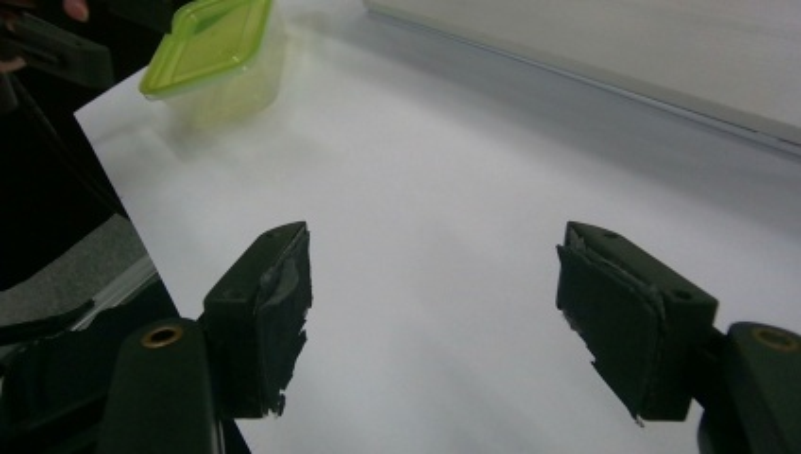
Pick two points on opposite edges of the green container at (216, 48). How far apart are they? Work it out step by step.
Real size ~ 11.1 cm
Opposite edges: (150, 65), (282, 65)
Size in pixels = 282 - 150 = 132 px
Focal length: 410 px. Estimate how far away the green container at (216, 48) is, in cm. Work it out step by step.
Distance = focal length * real size / size in pixels = 410 * 11.1 / 132 = 34.5 cm
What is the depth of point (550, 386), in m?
0.173
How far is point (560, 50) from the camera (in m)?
0.272
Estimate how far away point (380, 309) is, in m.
0.215
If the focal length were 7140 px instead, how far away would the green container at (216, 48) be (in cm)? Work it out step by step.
Distance = focal length * real size / size in pixels = 7140 * 11.1 / 132 = 600.4 cm
